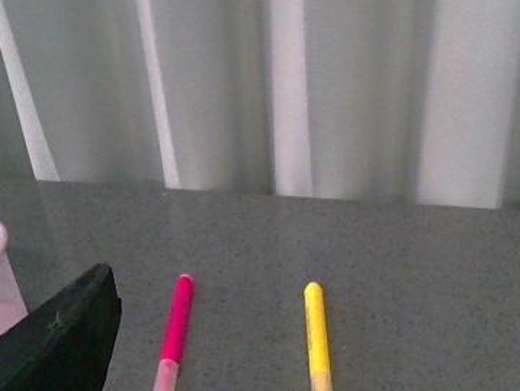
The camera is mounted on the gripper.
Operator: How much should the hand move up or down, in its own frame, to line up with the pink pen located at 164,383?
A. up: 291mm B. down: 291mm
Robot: B. down: 291mm
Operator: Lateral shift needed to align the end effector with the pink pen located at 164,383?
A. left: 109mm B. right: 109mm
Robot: A. left: 109mm
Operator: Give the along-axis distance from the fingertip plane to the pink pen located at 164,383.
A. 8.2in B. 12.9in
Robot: A. 8.2in
